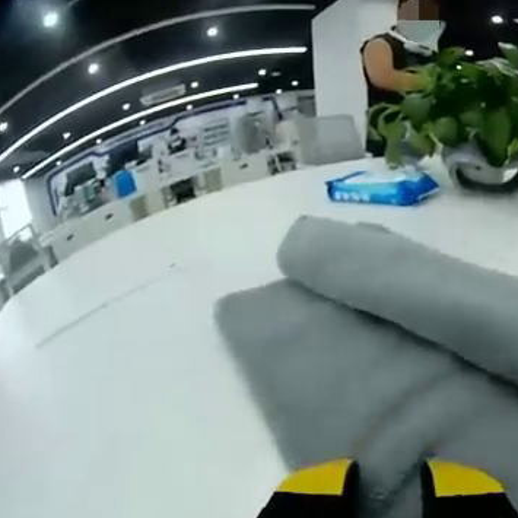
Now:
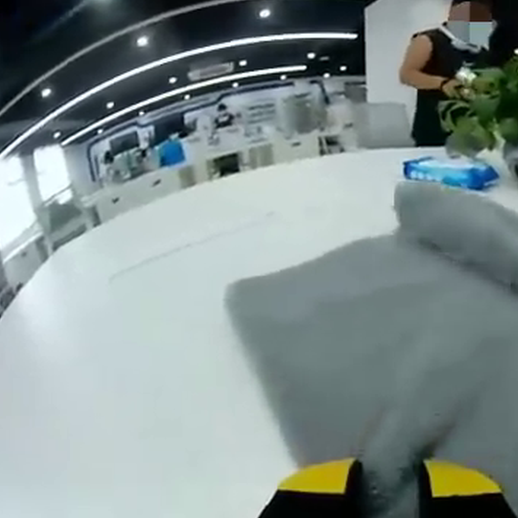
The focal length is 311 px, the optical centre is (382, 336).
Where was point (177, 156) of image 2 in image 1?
[129, 187]
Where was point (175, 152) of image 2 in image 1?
[128, 182]
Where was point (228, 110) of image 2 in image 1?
[180, 134]
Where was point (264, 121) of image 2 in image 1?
[219, 143]
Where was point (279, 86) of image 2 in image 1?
[233, 106]
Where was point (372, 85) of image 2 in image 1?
[319, 99]
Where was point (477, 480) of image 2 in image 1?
on the gripper
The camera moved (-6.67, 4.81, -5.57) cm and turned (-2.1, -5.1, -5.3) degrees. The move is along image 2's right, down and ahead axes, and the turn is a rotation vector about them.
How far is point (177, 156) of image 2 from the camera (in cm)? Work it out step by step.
Match in image 1: (129, 187)
Lens distortion: too large to triangulate
Depth by eye: about 214.1 cm
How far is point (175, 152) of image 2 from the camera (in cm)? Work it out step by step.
Match in image 1: (128, 182)
Lens distortion: too large to triangulate
Depth by eye: about 211.9 cm
